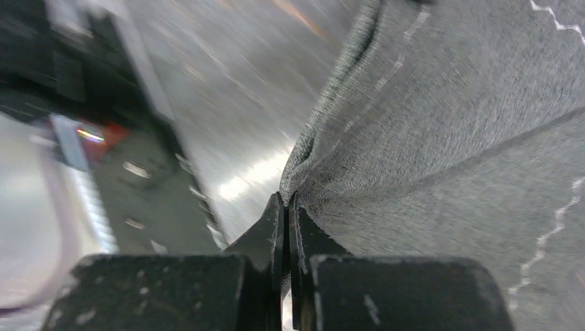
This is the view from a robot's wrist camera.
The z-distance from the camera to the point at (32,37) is 8.3 in.
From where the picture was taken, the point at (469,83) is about 8.7 in away.
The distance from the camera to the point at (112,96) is 11.4 in.
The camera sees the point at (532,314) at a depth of 8.2 in.
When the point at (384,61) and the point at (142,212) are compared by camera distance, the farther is the point at (142,212).
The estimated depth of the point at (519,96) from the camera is 8.3 in.
